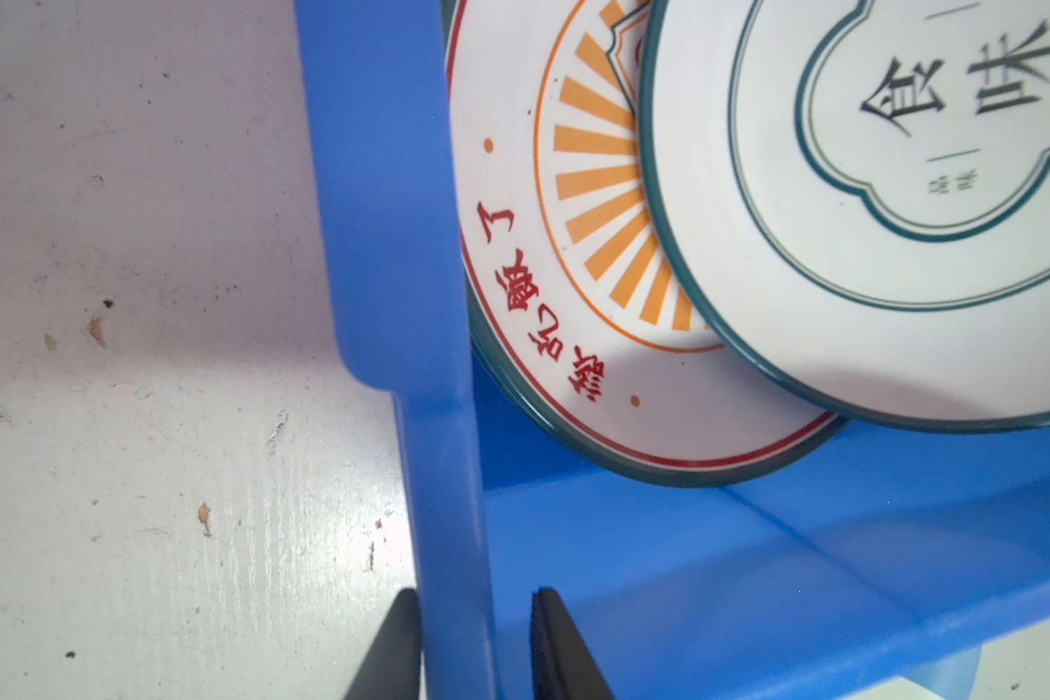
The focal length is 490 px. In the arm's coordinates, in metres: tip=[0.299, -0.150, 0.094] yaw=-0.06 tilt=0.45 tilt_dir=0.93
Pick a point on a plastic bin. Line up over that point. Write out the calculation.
Plastic bin: pixel (373, 173)
Spot straight below the gripper: (474, 624)
Error right in the image ≈ -0.018 m
Error up in the image ≈ 0.074 m
Image right, in the arm's axes = (cos(yaw), sin(yaw)) = (cos(-0.06), sin(-0.06)) = (0.998, -0.060)
Image up, in the arm's axes = (-sin(yaw), cos(yaw)) = (0.060, 0.998)
Move = error right × image right + error up × image up = -0.018 × (0.998, -0.060) + 0.074 × (0.060, 0.998) = (-0.014, 0.075) m
Goal = tip + move = (0.299, -0.150) + (-0.014, 0.075) = (0.285, -0.075) m
Distance to move = √((-0.014)² + 0.075²) = 0.076 m
Lined up before the move (within 0.02 m)? 0.076 ≥ 0.02, so no
